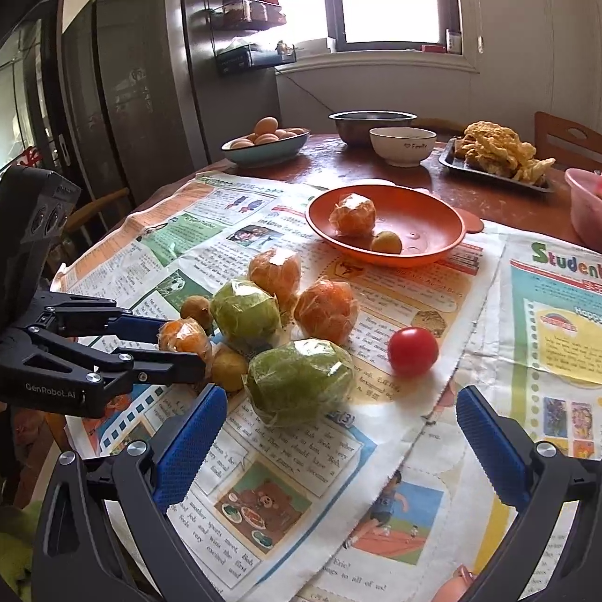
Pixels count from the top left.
Does the red tomato near (413, 347) have to move farther from or closer to the camera to get to the bowl near (403, 146)? Answer: farther
Is the red tomato near (413, 347) narrow enough to go between the gripper's fingers at their full opening of 0.48 inches? Answer: no
Starting from the orange plate near (428, 227), which way in the image do you go to reach the red tomato near (413, 347): up or down? Answer: down
Assuming the red tomato near (413, 347) stays put, should the bowl near (403, 146) be carried down or up in the picture to reach it? Answer: down
Would moving the bowl near (403, 146) left or right bring it to the horizontal centre of the image? Answer: left
